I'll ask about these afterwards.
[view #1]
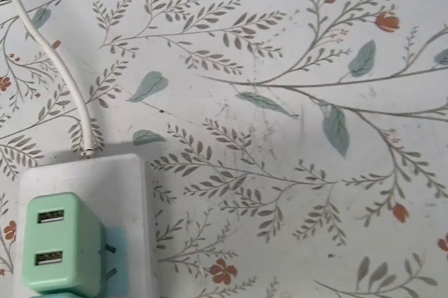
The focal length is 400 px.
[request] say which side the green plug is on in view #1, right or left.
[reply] Left
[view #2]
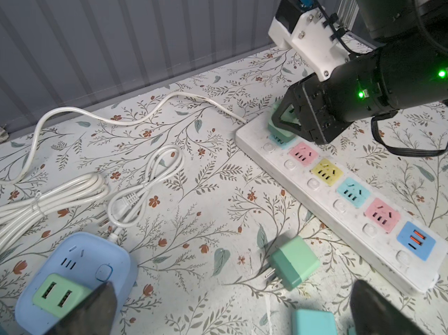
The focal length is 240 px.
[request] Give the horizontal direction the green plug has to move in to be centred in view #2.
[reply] Left
